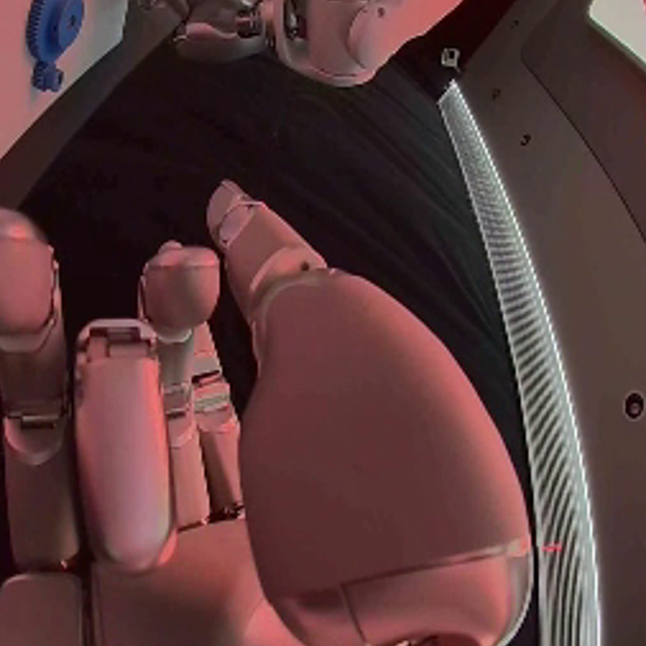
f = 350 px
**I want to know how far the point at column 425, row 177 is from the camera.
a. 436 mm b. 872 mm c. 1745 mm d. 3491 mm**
c

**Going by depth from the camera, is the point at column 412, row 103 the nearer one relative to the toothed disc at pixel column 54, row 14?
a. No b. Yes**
a

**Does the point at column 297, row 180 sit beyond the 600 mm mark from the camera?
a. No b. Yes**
b

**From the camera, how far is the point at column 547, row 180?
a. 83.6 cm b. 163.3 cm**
b

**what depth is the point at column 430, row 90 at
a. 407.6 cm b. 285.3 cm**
b

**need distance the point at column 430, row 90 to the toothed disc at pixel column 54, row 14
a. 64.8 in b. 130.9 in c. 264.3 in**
b

